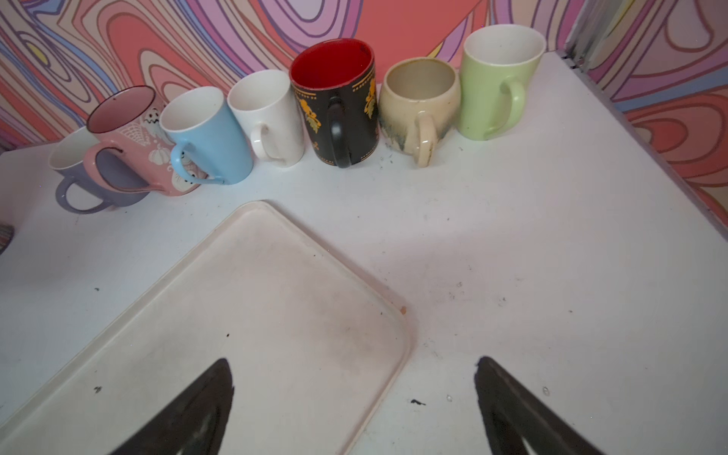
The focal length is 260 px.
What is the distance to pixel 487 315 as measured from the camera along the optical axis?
9.54 inches

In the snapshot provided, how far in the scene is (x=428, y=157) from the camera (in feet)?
0.92

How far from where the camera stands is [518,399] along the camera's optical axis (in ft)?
0.23

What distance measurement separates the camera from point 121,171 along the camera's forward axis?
0.33 metres

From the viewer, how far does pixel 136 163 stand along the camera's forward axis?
32.9 cm

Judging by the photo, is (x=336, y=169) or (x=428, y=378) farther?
(x=336, y=169)

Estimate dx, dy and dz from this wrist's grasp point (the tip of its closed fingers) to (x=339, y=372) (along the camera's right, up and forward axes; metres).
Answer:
(-0.008, -0.076, 0.141)

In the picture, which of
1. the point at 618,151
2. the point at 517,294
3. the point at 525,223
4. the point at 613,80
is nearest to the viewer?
the point at 517,294

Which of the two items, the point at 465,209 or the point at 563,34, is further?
the point at 563,34

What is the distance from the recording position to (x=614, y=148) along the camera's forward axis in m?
0.31

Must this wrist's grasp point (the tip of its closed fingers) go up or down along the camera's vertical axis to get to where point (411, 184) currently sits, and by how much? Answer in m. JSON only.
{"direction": "up", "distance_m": 0.101}

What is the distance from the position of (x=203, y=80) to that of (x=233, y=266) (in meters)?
0.38

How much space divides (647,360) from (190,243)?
0.48 meters

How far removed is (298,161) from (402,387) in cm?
30.3

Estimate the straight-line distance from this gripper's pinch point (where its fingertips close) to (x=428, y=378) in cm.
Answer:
16.6

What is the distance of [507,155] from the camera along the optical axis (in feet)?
1.09

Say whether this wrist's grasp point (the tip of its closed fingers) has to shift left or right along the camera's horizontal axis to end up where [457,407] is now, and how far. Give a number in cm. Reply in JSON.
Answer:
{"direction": "right", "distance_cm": 9.1}

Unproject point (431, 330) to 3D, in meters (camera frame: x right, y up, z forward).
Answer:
(0.079, -0.093, 0.244)

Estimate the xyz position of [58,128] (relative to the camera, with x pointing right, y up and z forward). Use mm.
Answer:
(-633, 201, 554)

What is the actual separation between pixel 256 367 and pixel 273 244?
0.417ft

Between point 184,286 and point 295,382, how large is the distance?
0.581 feet

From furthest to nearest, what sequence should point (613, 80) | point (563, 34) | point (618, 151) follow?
point (563, 34)
point (613, 80)
point (618, 151)

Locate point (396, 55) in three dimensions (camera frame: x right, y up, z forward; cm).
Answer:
(8.5, 28.9, 46.0)

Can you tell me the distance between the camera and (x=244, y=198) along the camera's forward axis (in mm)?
368

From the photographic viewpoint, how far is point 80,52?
44.5 centimetres

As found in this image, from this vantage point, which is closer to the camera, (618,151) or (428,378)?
(428,378)

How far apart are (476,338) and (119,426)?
346 mm
